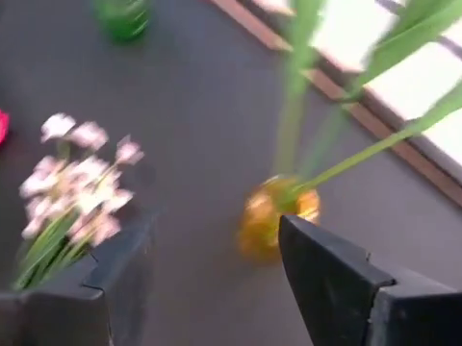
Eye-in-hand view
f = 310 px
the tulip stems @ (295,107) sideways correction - right by 10.6 cm
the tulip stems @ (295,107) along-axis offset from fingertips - 27.6 cm
